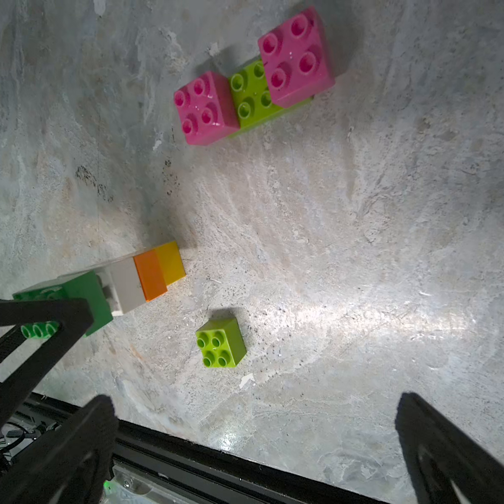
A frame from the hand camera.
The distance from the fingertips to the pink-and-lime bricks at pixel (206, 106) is 156 millimeters.
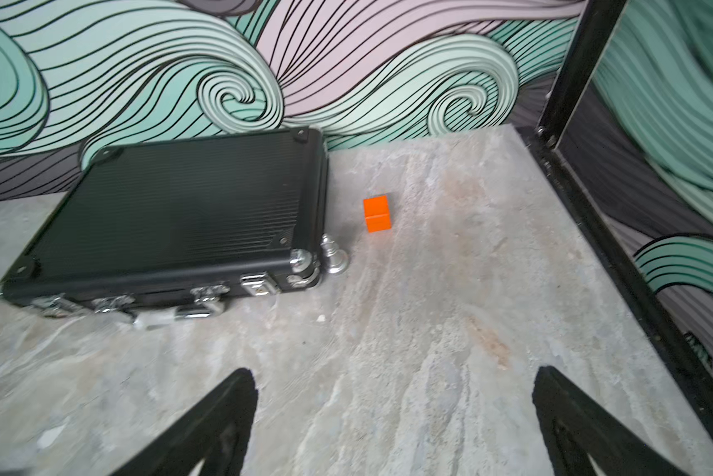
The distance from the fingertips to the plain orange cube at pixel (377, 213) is 252 millimeters.
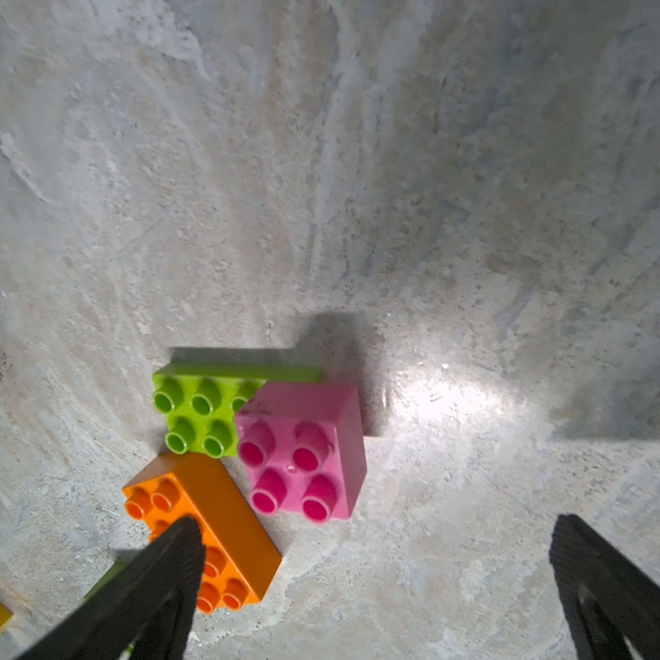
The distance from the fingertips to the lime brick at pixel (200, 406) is 76 millimeters.
